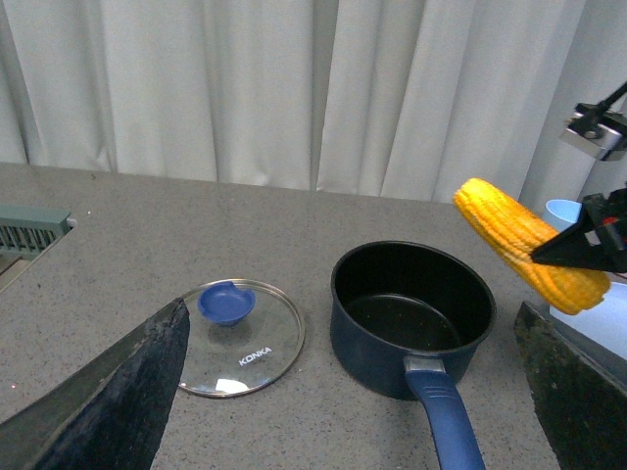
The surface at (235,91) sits 26.5in from the camera.
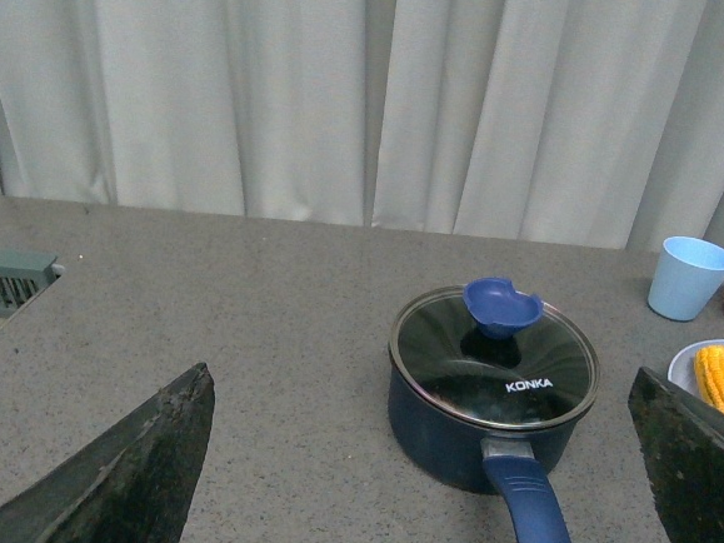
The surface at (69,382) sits 18.2in from the camera.
